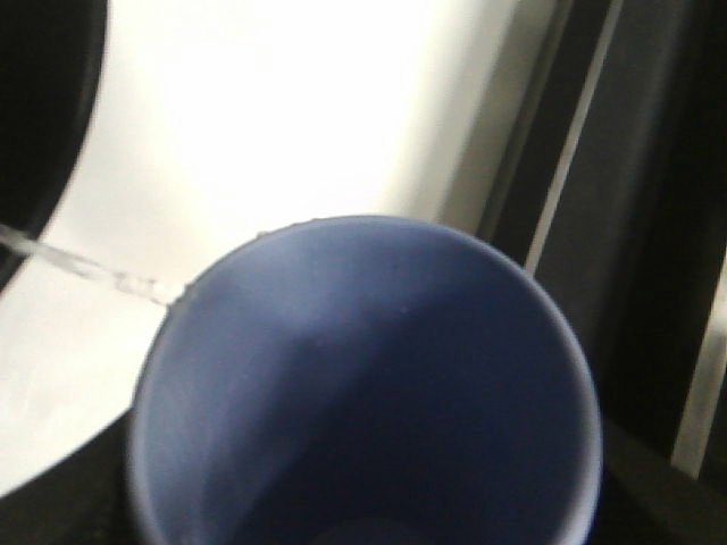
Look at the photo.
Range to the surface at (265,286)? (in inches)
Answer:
I'd say 3.8 inches.
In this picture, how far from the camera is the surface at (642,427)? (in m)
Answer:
Around 0.299 meters.
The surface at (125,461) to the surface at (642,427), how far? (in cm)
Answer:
approx 29.6 centimeters
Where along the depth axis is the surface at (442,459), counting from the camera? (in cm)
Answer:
11.8 centimeters from the camera.
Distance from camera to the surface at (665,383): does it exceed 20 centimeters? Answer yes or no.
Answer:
yes
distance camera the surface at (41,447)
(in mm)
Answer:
The camera is 341 millimeters from the surface at (41,447).
